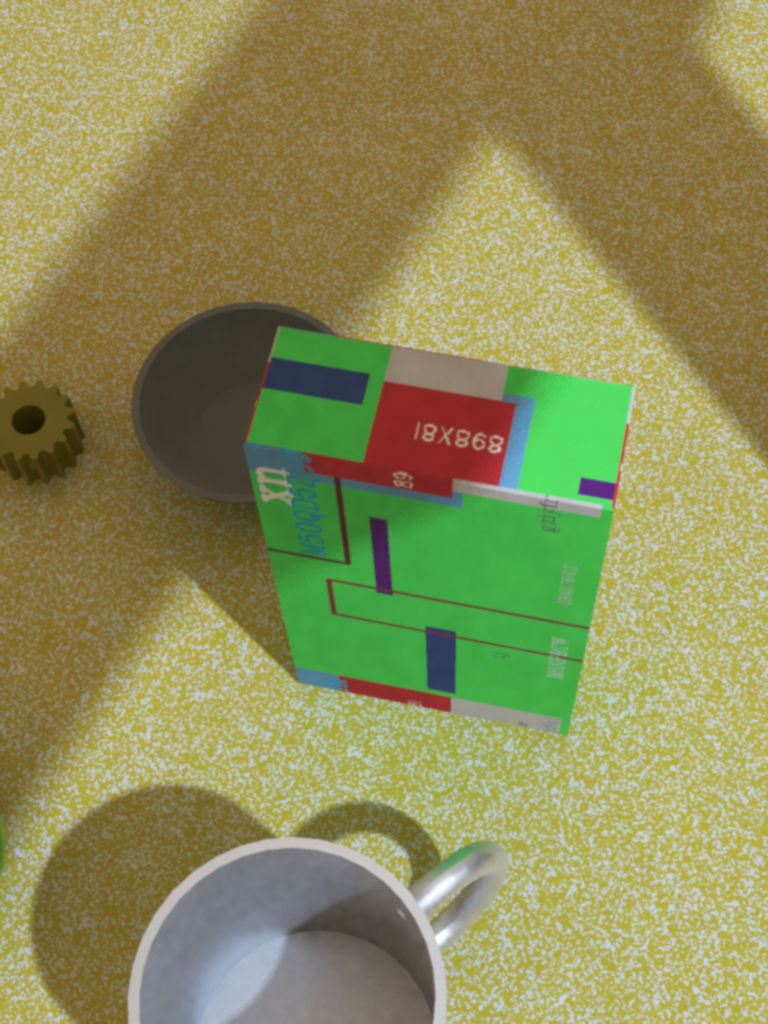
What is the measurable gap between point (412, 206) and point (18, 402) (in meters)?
0.187

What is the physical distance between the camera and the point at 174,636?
23.51 inches

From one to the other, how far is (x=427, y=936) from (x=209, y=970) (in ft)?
0.357

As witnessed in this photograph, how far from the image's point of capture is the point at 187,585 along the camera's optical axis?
0.606m

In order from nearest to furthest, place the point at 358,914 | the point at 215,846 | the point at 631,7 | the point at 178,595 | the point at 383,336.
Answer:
the point at 358,914 → the point at 215,846 → the point at 178,595 → the point at 383,336 → the point at 631,7

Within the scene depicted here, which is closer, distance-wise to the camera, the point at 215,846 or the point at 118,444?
the point at 215,846

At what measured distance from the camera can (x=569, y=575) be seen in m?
0.454

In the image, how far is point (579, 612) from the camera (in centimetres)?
47.6

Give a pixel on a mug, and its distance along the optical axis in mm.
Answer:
(308,937), 542 mm

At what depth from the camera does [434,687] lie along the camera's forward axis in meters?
0.559

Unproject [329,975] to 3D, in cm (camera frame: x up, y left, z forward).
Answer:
(-15.5, 1.8, 53.6)

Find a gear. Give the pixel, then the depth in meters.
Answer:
[38,433], 0.615 meters

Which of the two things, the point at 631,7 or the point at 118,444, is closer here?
the point at 118,444

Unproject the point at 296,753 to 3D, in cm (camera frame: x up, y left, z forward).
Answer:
(-8.7, 3.1, 57.5)

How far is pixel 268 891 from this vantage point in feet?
1.595

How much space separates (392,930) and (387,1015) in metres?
0.050

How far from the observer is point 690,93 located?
70.4cm

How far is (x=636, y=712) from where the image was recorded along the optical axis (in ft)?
1.895

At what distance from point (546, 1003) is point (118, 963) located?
14.5cm
